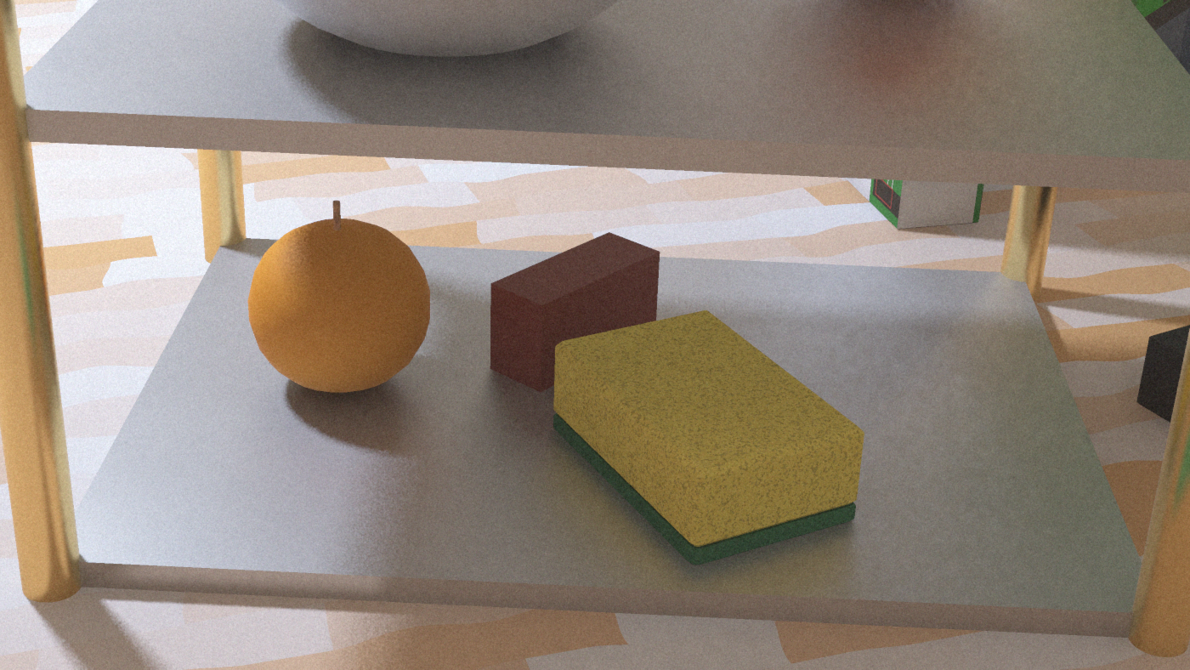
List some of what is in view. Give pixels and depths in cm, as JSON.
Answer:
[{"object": "block", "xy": [569, 303], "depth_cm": 63.4}]

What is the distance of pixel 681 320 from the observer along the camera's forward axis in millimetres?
617

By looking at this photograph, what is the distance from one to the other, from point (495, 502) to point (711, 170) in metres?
0.153

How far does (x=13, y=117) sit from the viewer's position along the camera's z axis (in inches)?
18.39

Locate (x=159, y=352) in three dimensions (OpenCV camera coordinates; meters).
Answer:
(-0.163, 0.007, 0.675)

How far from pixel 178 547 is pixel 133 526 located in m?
0.019

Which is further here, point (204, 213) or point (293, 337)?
point (204, 213)

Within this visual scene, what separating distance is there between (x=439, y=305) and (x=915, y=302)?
0.189 metres

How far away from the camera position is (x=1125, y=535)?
22.35 inches

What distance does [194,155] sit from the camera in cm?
85.3

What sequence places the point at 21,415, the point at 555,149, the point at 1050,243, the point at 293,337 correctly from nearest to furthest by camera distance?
the point at 555,149 → the point at 21,415 → the point at 293,337 → the point at 1050,243

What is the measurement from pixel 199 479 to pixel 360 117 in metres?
0.162

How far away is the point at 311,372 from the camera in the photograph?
609 millimetres

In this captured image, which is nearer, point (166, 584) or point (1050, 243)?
point (166, 584)

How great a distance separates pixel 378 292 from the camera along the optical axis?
603 millimetres

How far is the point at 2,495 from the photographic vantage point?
0.584 m

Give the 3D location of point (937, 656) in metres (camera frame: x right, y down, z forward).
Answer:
(0.100, 0.094, 0.523)

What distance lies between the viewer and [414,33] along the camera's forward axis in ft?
1.628
